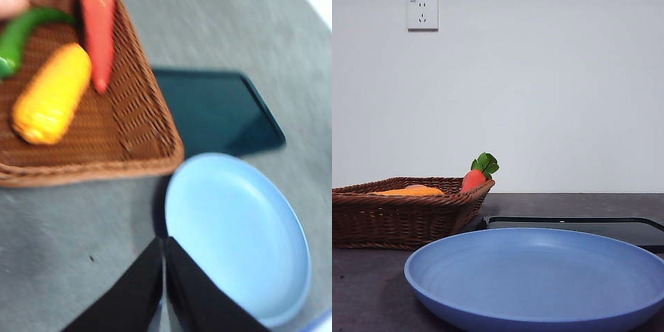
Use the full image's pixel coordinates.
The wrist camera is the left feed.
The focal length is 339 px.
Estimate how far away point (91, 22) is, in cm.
40.6
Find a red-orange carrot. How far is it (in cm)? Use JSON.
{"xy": [98, 29], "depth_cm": 40.6}
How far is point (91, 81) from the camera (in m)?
0.41
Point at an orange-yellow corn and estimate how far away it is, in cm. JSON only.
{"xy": [52, 93], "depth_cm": 31.6}
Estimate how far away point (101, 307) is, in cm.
7.7
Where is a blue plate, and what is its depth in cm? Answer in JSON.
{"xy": [238, 235], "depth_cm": 41.3}
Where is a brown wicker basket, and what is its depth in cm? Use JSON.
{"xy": [136, 126], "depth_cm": 38.2}
